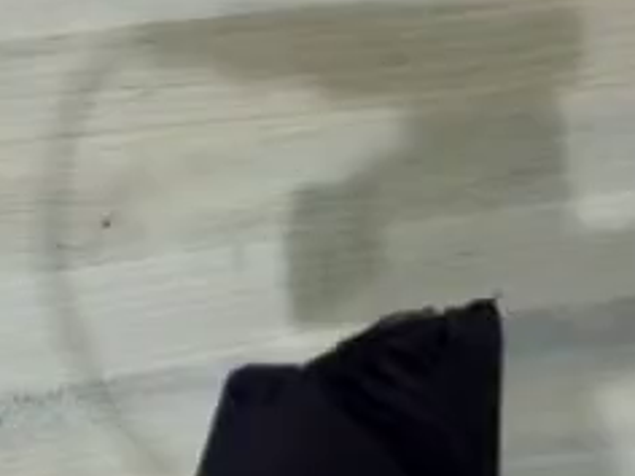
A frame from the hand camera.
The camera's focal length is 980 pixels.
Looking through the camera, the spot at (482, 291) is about sixteen inches away.
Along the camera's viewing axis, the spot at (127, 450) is seventeen inches out.
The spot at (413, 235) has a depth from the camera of sixteen inches.
